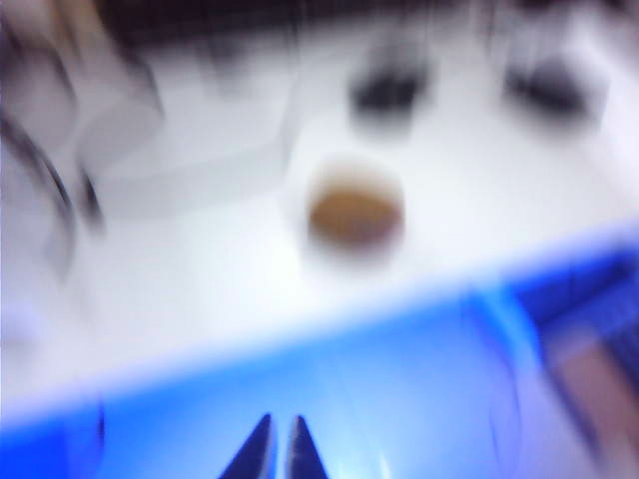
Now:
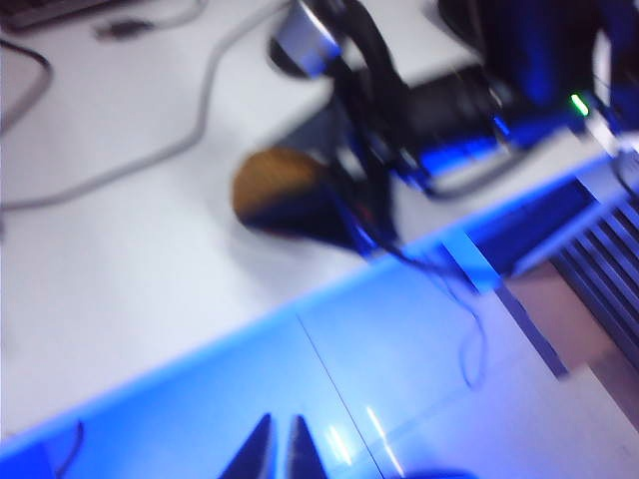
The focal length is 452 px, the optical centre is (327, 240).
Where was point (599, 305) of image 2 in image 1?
out of view
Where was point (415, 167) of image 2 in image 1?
moved
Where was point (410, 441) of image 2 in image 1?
out of view
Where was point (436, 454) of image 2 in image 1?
out of view
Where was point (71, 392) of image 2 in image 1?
[141, 351]
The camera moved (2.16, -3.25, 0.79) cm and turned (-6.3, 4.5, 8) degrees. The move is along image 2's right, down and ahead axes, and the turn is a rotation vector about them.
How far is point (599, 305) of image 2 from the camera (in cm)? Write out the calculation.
In image 1: out of view, so can't triangulate
Depth: about 118.0 cm
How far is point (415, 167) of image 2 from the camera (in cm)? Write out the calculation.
In image 1: it moved, so can't triangulate
Depth: about 25.2 cm
